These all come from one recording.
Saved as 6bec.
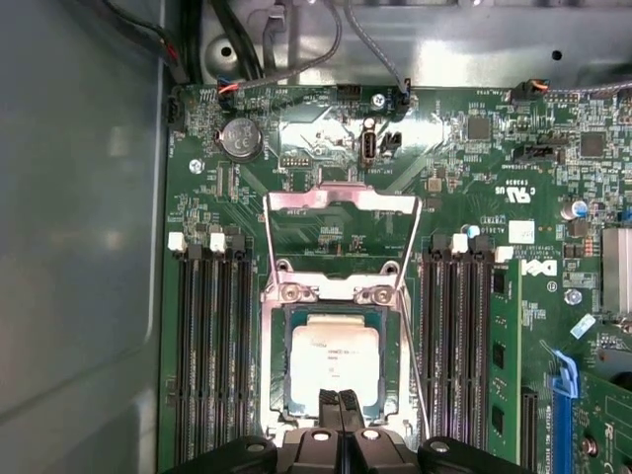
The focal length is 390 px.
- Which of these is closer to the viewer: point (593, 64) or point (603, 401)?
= point (603, 401)
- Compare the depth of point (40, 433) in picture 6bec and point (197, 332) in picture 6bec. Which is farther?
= point (197, 332) in picture 6bec
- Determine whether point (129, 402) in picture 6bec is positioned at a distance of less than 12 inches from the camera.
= Yes.
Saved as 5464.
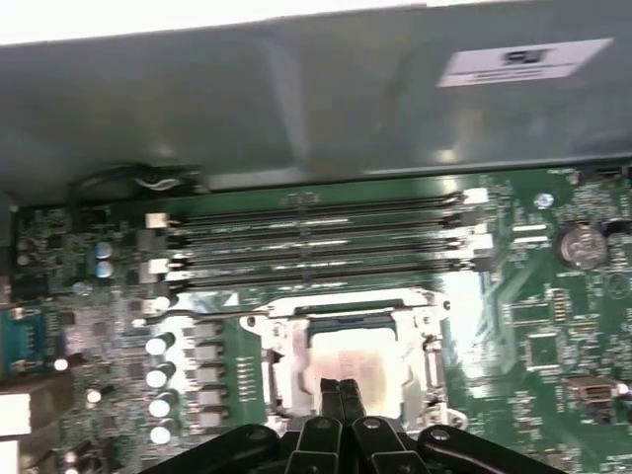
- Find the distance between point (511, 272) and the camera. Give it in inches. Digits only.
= 7.4
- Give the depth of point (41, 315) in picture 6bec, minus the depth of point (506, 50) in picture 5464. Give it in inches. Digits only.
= 1.7
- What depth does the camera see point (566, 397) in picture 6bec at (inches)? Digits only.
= 7.3
